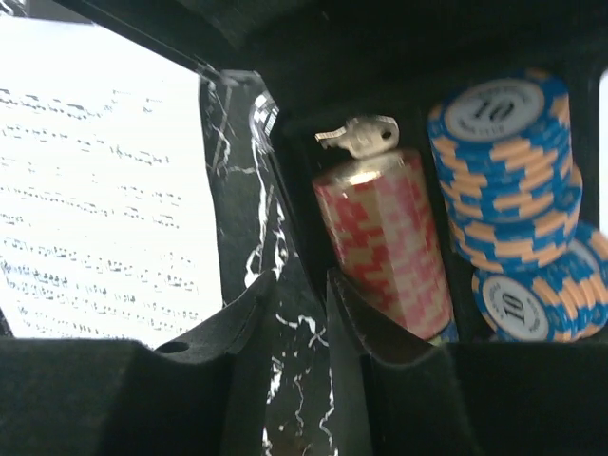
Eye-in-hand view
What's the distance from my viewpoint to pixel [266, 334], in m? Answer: Approximately 0.112 m
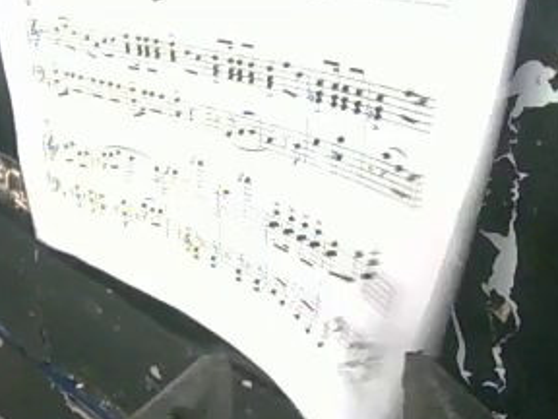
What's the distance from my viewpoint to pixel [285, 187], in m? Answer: Approximately 0.205 m
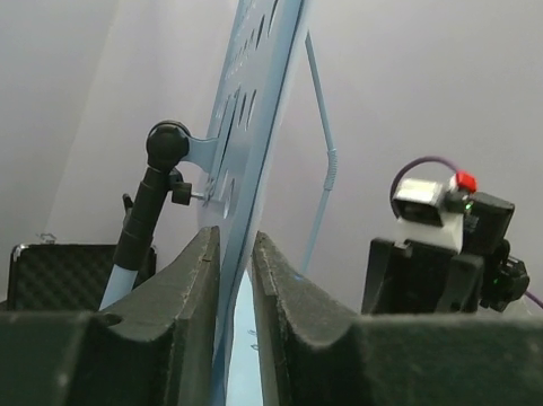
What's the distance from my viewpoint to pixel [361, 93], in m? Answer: Approximately 0.826 m
